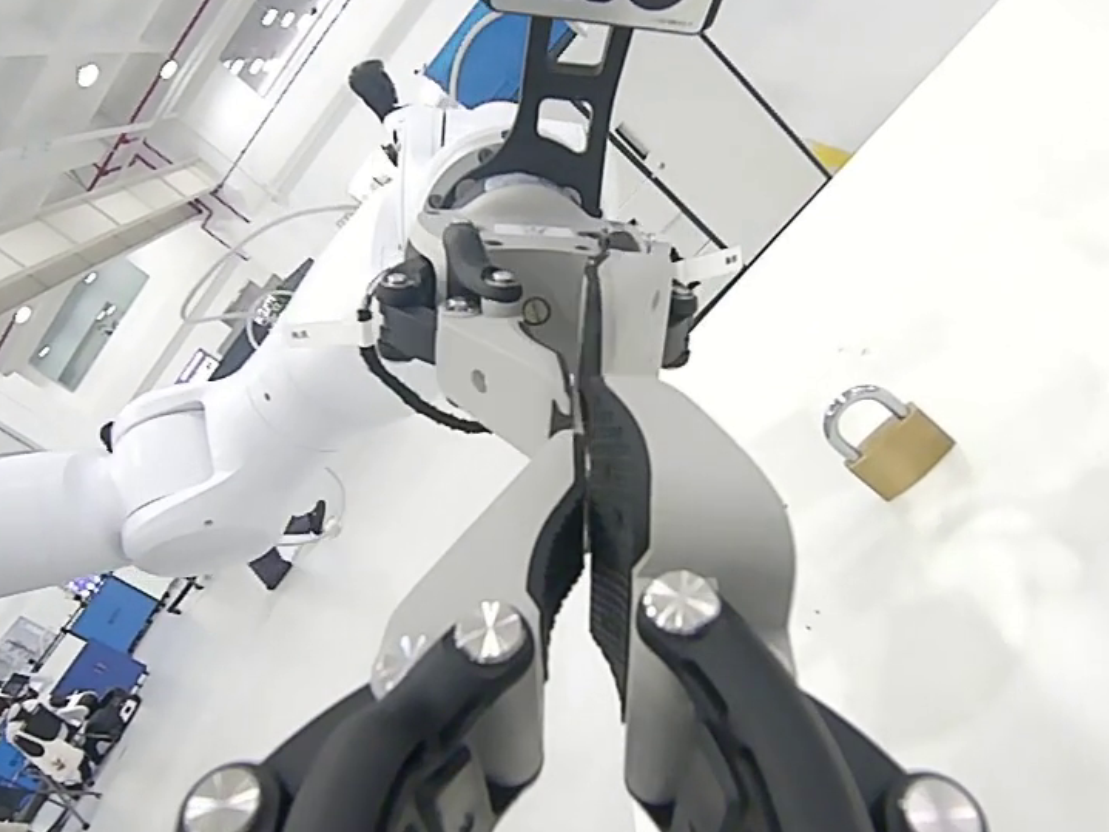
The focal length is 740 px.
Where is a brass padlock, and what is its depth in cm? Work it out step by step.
Pixel: (889, 439)
Edges: (848, 469), (913, 405)
Size in pixels = sqrt((913 - 848)**2 + (469 - 405)**2) = 91 px
True size ~ 4.3 cm
Distance from the camera = focal length * true size / size in pixels = 740 * 4.3 / 91 = 35.0 cm
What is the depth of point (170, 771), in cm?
378.5
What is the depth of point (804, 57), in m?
3.27
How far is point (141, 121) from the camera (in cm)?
585.3
